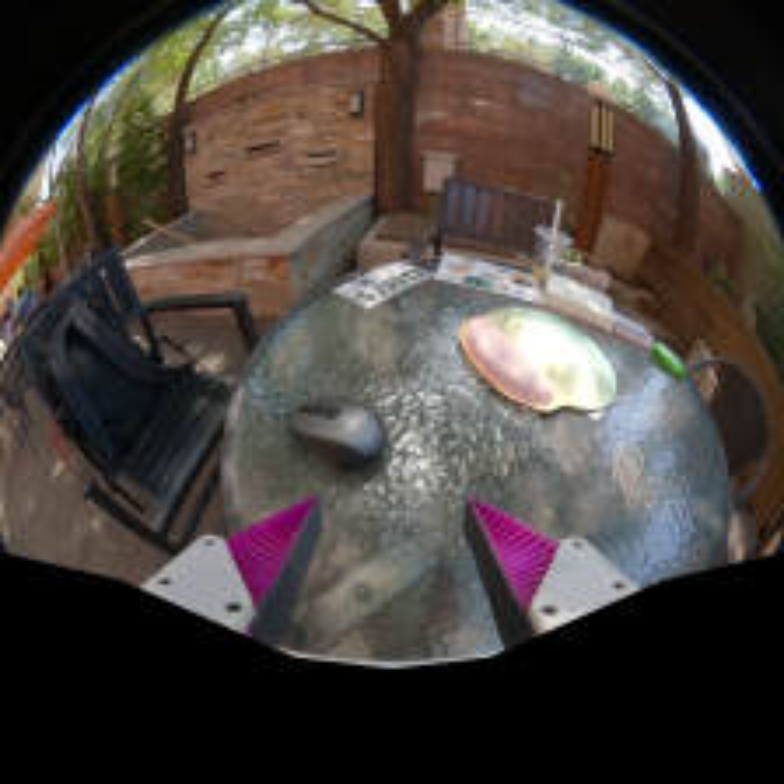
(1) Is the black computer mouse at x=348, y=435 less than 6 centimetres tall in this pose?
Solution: yes
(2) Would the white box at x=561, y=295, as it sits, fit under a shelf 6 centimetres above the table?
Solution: yes
